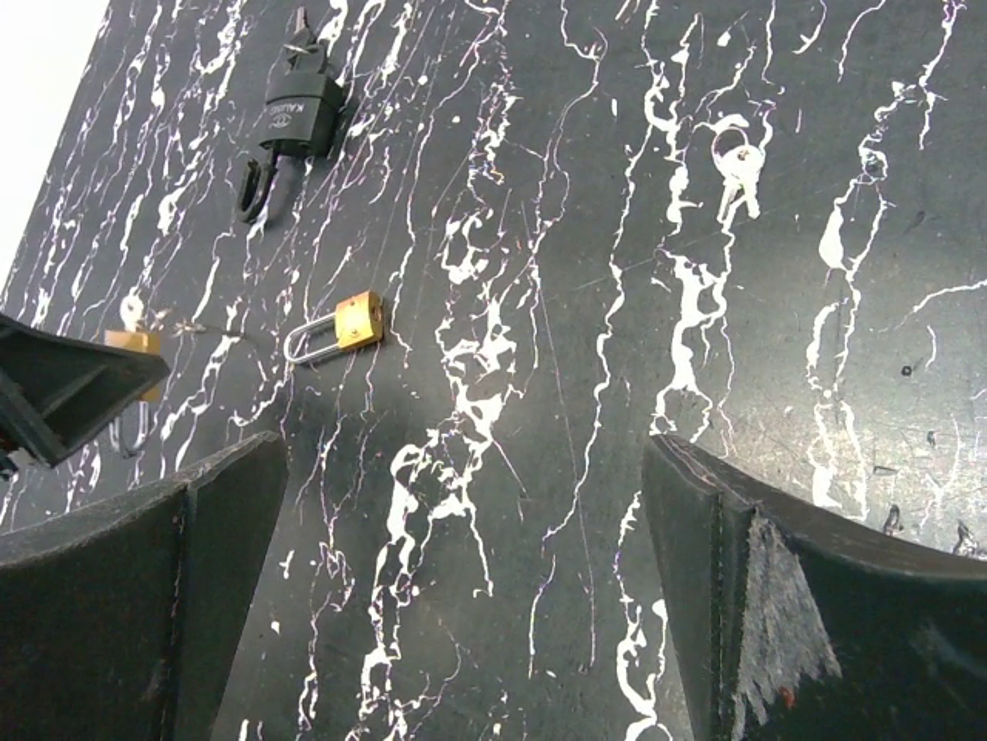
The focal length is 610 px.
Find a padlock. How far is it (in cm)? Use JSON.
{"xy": [358, 317], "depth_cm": 35.0}
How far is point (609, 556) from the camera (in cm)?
26.1
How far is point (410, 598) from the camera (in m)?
0.303
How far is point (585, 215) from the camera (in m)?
0.309
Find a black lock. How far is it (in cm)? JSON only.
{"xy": [303, 101], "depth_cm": 40.8}
